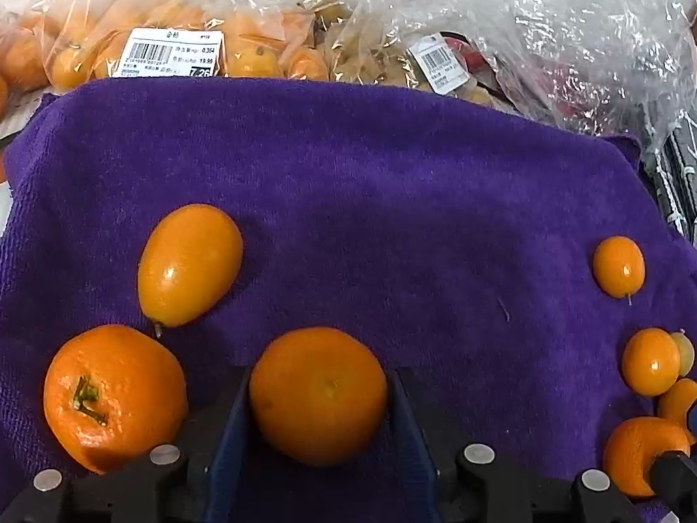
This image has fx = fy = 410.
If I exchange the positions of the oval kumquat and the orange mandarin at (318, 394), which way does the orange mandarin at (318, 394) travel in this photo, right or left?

left

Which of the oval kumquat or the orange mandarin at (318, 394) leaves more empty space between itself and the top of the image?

the orange mandarin

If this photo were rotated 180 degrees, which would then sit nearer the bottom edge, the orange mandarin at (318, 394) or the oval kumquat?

the oval kumquat

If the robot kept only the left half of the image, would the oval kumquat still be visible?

yes

